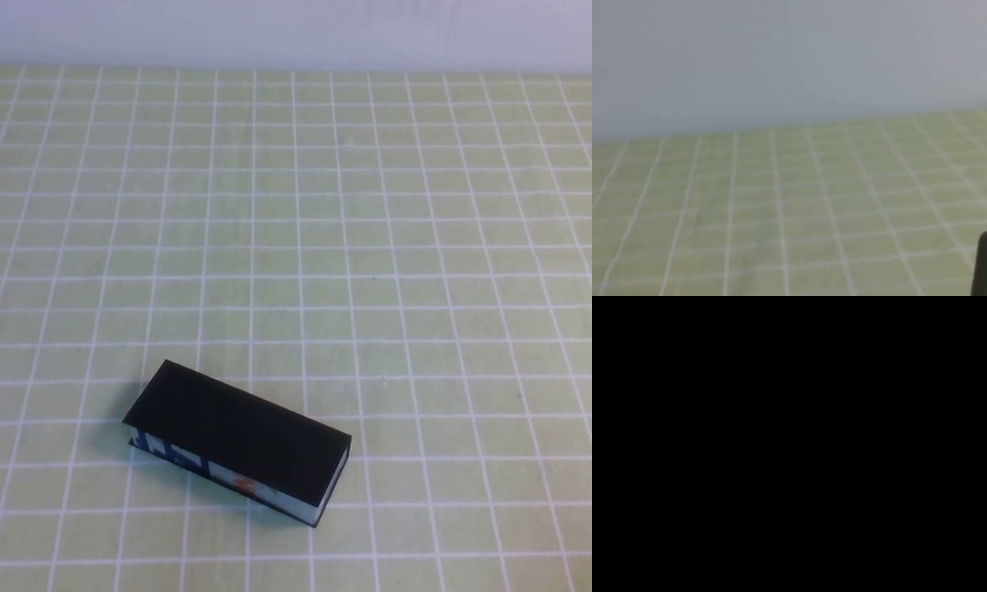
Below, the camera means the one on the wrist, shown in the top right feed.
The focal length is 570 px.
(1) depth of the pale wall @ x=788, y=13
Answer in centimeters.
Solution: 71.3cm
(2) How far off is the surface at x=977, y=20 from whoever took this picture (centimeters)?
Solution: 73.4cm
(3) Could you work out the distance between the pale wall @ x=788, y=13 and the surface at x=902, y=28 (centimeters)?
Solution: 14.8cm
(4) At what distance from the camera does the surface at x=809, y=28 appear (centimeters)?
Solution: 72.3cm
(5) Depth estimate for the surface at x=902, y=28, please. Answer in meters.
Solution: 0.732m
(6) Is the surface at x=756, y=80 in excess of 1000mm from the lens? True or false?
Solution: false
